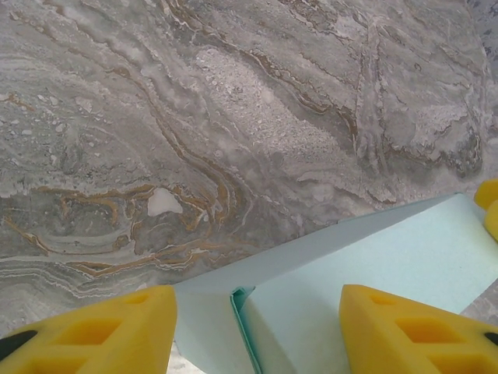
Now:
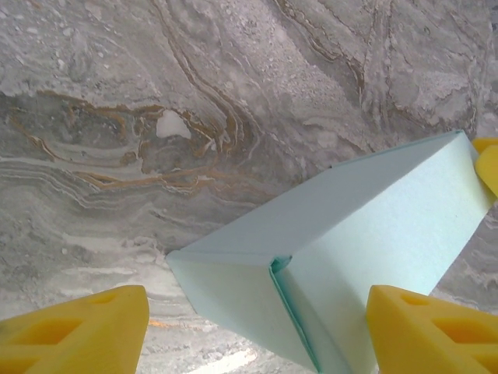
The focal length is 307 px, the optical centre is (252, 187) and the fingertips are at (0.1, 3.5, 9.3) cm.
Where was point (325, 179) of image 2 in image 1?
[321, 233]
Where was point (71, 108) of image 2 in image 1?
[64, 200]
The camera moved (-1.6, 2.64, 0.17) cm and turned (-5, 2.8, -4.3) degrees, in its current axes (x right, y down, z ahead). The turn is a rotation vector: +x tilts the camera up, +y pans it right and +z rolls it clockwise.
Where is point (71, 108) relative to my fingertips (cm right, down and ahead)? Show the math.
Match in image 1: (64, 200)
Lens distortion: small
Corrected for the turn = (64, 200) rotated by (5, -2.8, 4.3) degrees = (43, 158)
Shift in y = 158 − 108 = 50 px
Pixels from centre = 158 − 187 = -29 px
Depth = (focal length × move down − pixels from centre × move ahead) / shift = (307 × 2.64 − (-29) × 0.17) / 50 = (810.48 − (-4.93)) / 50 = 815.41 / 50 = 16.3 cm
Right of the camera = (x − centre x) × depth / focal length = (71 − 252) × 16.3 / 307 = -9.6 cm
Down from the camera = (y − centre y) × depth / focal length = (108 − 187) × 16.3 / 307 = -4.2 cm
From the fingertips = (right, down, depth) − fingertips = (-9.6, -4.2, 16.3) − (0.1, 3.5, 9.3) = (-9.7, -7.7, 7.0) cm
Between the fingers? no
